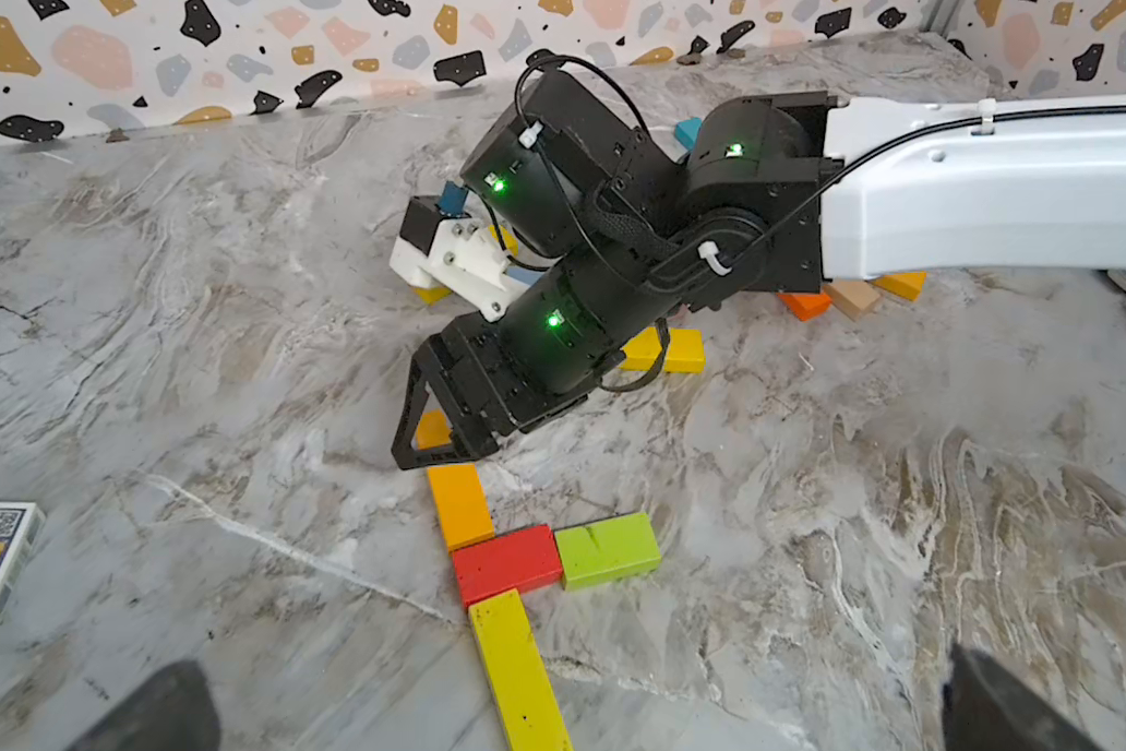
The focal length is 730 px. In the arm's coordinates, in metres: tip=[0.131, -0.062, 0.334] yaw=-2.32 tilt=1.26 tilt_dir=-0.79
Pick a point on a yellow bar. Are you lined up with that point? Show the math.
Yellow bar: pixel (518, 684)
Where the gripper would land if it went straight down: below the image
Gap right in the image: about 0.009 m
Gap up in the image: about 0.102 m
Image right, in the arm's axes = (cos(yaw), sin(yaw)) = (cos(-2.32), sin(-2.32)) = (-0.681, -0.732)
Image up, in the arm's axes = (-sin(yaw), cos(yaw)) = (0.732, -0.681)
Move = gap right * image right + gap up * image up = 0.009 * (-0.681, -0.732) + 0.102 * (0.732, -0.681) = (0.069, -0.076) m
Target = tip + move = (0.131, -0.062) + (0.069, -0.076) = (0.200, -0.138) m
Length of the move = sqrt(0.069^2 + (-0.076)^2) = 0.103 m
Lined up (within 0.02 m)? 0.103 >= 0.02, so no
